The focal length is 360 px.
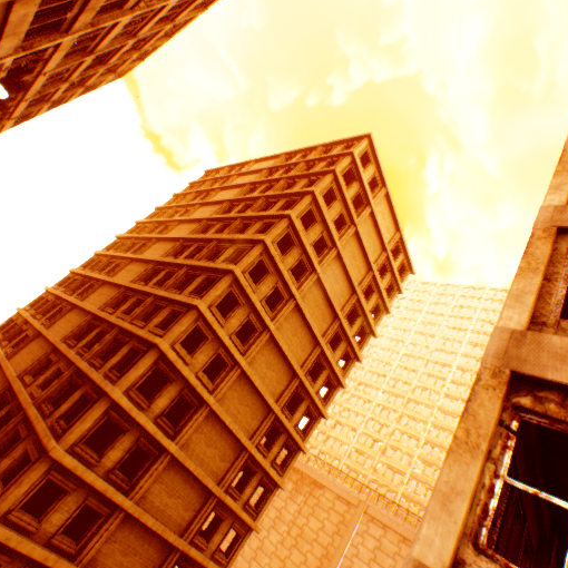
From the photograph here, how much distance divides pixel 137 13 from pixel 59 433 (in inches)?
764

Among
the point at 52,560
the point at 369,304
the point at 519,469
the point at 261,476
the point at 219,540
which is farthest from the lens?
the point at 369,304

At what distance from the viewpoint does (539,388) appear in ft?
14.2

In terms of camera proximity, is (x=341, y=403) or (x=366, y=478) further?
(x=341, y=403)

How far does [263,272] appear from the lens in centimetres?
2552

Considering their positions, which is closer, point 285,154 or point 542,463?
point 542,463

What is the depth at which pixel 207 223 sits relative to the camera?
3076cm

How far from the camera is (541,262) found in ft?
18.1

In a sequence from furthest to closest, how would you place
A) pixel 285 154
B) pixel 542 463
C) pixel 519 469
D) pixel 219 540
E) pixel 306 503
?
pixel 306 503
pixel 285 154
pixel 219 540
pixel 542 463
pixel 519 469

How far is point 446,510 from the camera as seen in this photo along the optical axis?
371cm

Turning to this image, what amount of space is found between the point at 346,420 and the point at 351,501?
20.0 meters

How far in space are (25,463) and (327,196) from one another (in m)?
28.0

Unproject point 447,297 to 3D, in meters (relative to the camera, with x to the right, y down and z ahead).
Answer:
(35.56, 2.80, 79.32)

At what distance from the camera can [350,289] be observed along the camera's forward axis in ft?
101

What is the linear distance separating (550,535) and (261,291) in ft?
59.4

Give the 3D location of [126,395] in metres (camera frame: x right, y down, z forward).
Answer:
(-7.83, 5.49, 17.77)

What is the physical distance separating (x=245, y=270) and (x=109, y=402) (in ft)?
33.5

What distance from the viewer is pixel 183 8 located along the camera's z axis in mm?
19748

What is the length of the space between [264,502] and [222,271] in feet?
54.6

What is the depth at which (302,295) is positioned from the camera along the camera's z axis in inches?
1027

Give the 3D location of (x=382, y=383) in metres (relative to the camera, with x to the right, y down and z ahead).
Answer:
(18.59, 18.68, 69.42)

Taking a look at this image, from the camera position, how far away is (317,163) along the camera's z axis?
3065cm

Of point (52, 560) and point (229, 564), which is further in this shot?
point (229, 564)
